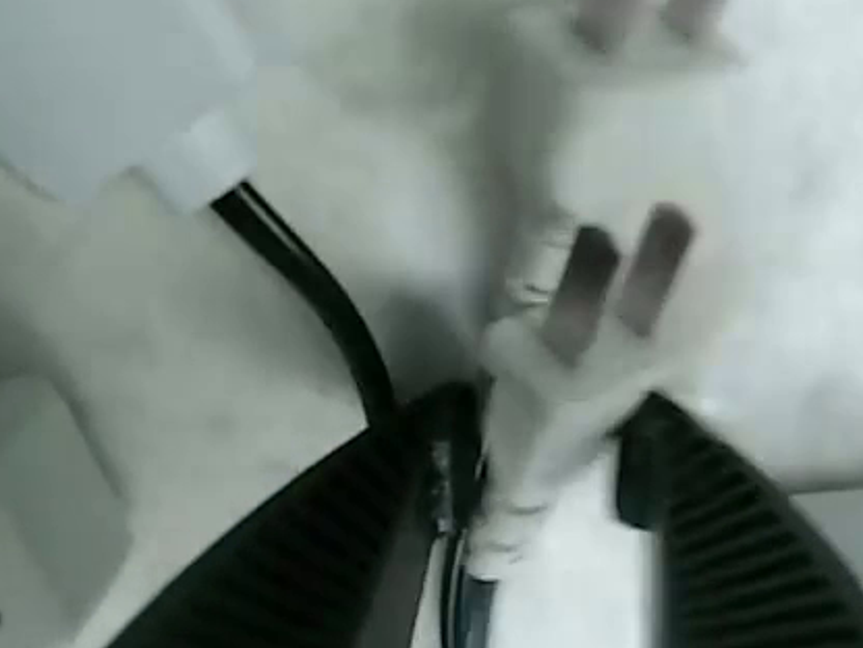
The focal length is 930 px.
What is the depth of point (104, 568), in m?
0.12
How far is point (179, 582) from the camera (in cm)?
9.2
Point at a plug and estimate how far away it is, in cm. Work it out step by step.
Pixel: (575, 370)
Edge pixels: (496, 325), (615, 425)
Size in pixels = sqrt((615 - 496)^2 + (425 - 325)^2) = 155 px
True size ≈ 1.8 cm
Depth = focal length * true size / size in pixels = 930 * 1.8 / 155 = 10.8 cm
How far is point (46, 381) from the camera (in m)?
0.12
